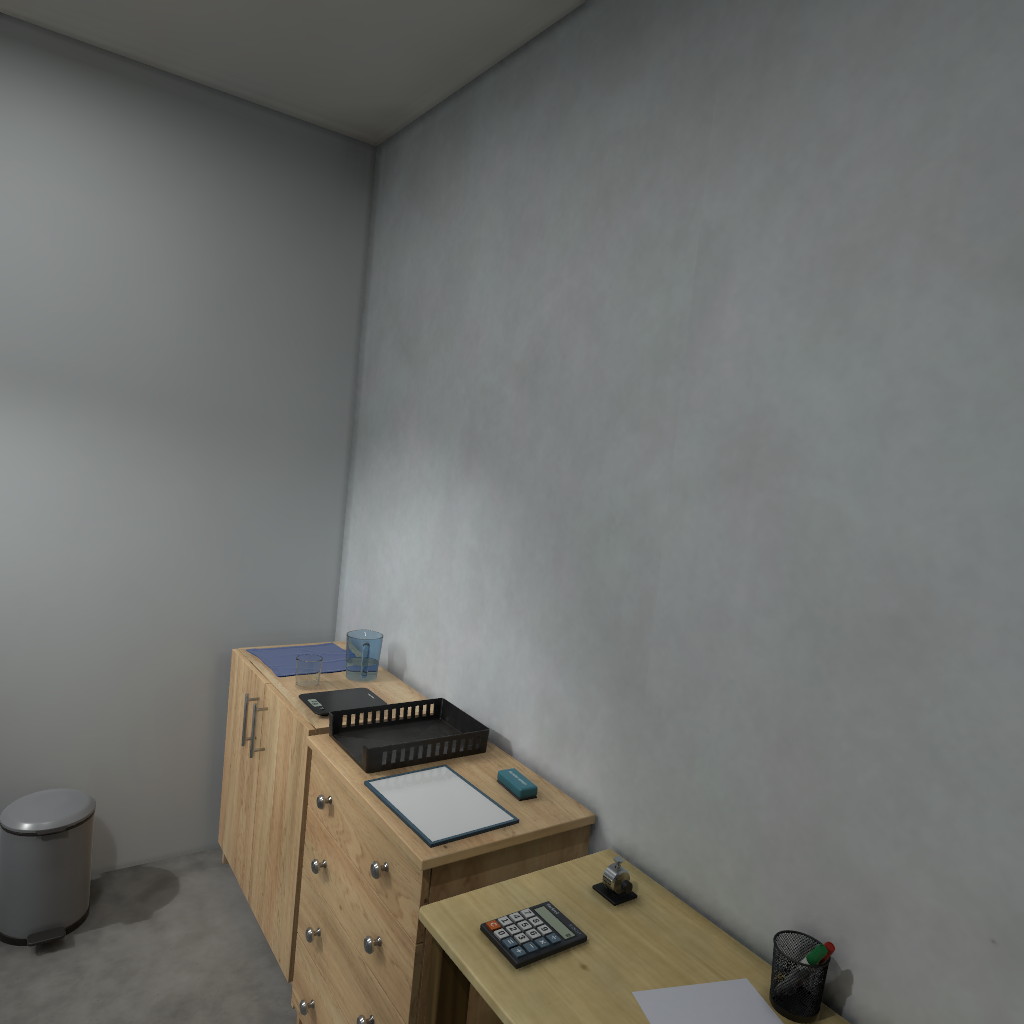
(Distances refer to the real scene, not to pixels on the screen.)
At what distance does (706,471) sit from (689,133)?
0.700 meters

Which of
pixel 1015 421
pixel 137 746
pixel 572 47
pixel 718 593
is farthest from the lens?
pixel 137 746

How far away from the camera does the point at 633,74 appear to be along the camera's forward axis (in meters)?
1.634

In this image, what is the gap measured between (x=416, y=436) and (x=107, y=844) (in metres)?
1.780

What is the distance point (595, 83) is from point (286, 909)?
230.5cm

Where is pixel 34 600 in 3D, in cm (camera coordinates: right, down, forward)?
(-152.1, 28.2, 232.0)

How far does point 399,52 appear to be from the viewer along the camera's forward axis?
2100 mm

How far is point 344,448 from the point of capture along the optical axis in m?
2.849

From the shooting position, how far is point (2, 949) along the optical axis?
6.975ft

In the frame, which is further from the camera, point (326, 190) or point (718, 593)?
point (326, 190)

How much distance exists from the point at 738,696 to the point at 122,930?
209.4 cm

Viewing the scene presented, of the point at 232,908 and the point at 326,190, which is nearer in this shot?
the point at 232,908

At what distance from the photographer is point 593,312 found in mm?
1714

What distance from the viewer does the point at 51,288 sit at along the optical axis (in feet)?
7.376

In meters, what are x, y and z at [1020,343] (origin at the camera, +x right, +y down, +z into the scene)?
(0.691, -0.229, 0.990)

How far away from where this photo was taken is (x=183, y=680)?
8.557 ft

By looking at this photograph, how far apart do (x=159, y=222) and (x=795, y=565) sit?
7.408 feet

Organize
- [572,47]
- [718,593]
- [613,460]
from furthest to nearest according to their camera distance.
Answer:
[572,47], [613,460], [718,593]

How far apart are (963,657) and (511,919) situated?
0.857 meters

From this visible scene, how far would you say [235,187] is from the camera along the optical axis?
2513 mm

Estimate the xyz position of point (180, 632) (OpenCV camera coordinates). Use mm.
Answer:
(-1175, 427, 2583)

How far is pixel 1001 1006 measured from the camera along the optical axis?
978mm
